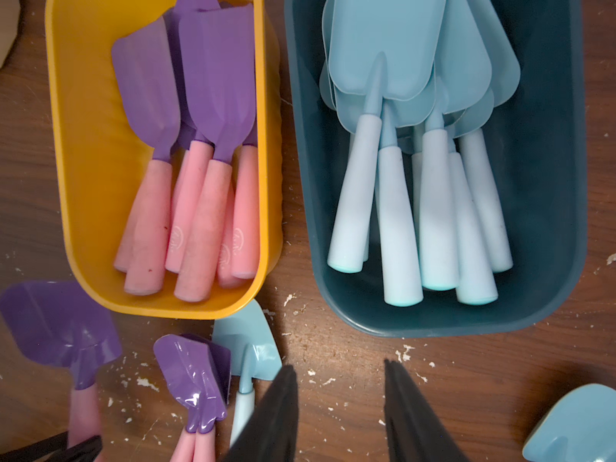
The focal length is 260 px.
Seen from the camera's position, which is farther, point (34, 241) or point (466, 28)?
point (34, 241)

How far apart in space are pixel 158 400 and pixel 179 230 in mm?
176

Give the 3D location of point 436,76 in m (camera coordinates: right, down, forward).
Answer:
(0.094, -0.105, 0.184)

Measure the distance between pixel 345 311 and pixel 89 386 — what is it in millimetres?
263

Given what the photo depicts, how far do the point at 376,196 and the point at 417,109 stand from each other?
0.216 feet

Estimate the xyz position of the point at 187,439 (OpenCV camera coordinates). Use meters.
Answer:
(-0.115, 0.187, 0.257)

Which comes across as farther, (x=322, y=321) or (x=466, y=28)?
(x=322, y=321)

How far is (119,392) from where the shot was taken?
0.937ft

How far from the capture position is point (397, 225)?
0.605 feet

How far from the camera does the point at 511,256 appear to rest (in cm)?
18.6

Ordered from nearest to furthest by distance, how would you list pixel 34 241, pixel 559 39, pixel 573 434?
pixel 559 39
pixel 573 434
pixel 34 241

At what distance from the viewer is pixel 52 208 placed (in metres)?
0.30

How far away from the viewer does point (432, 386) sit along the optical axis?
230mm

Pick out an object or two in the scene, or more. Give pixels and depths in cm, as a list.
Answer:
- yellow box [82,159]: 22.9 cm
- dark teal box [550,159]: 16.0 cm

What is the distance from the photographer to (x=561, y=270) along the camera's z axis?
0.504ft

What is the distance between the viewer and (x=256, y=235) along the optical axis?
0.21 metres

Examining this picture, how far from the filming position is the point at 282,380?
88mm

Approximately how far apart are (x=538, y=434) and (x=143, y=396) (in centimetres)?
37.5
